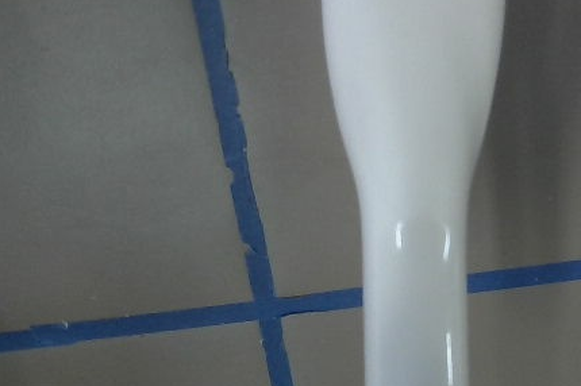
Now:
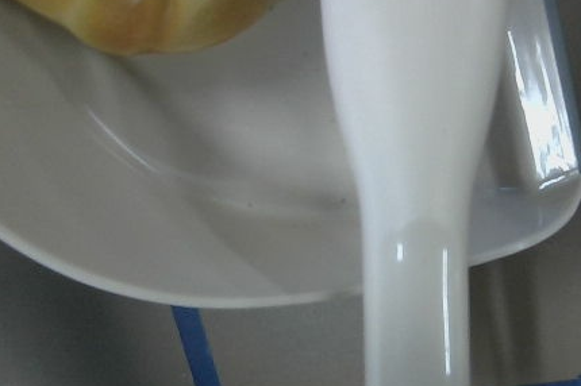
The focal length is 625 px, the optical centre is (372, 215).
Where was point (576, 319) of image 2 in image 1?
[15, 280]
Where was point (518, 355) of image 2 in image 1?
out of view
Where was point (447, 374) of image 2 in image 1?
moved
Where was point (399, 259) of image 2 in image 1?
moved
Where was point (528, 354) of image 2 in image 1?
out of view
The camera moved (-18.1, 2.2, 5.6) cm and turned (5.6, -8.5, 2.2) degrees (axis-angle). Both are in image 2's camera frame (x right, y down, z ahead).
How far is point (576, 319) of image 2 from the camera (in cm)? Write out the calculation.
Match in image 1: (15, 280)
Lens distortion: small
Without the rotation = (15, 280) rotated by (-5.6, 8.5, -2.2) degrees = (128, 347)
Parallax in x = 128 - 576 = -448 px
Pixels from centre = 128 - 372 = -244 px
Depth = (focal length * move right - pixels from centre * move ahead) / parallax = (625 * (-18.1) - (-244) * 5.6) / (-448) = (-11312.5 - (-1366.4)) / (-448) = -9946.1 / (-448) = 22.2 cm
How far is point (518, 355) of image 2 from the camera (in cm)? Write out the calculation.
Match in image 1: out of view, so can't triangulate
Depth by eye ≈ 22.8 cm
